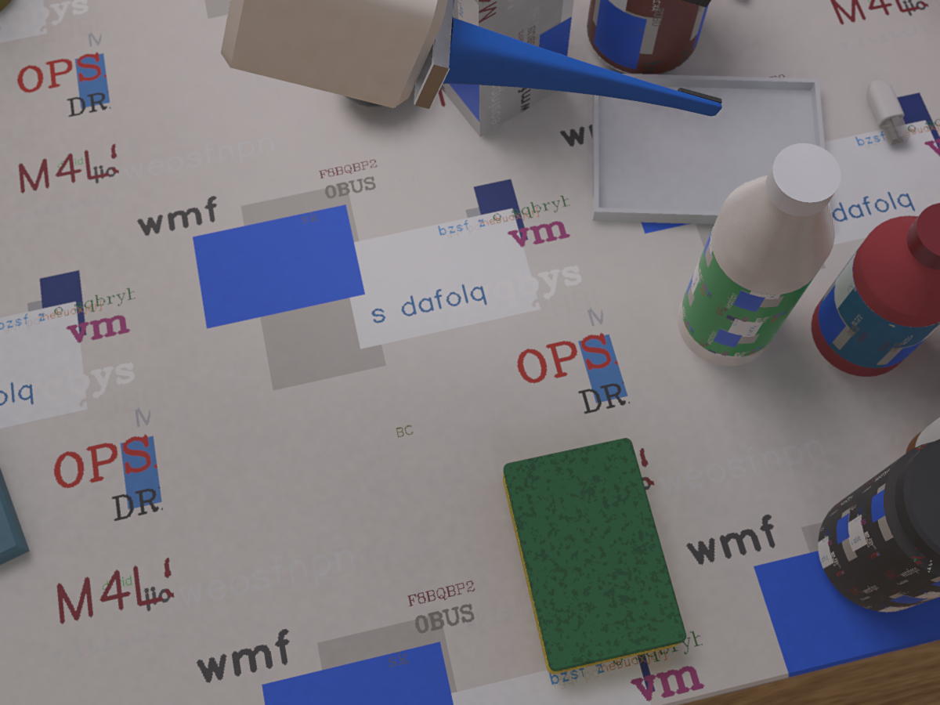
Input: What's the depth of the point at (792, 677) in this frame?
Output: 1427 mm
Input: Report the depth value at the tray at (695, 149).
Output: 670 mm
Input: How far is the sponge at (591, 556) to the tray at (695, 149)?
Output: 273 mm
Input: Can you tell how far the sponge at (591, 556) is from the camera?
Output: 556 mm
Input: I want to know how far the plug at (887, 112) is from the camera.
Output: 666 mm
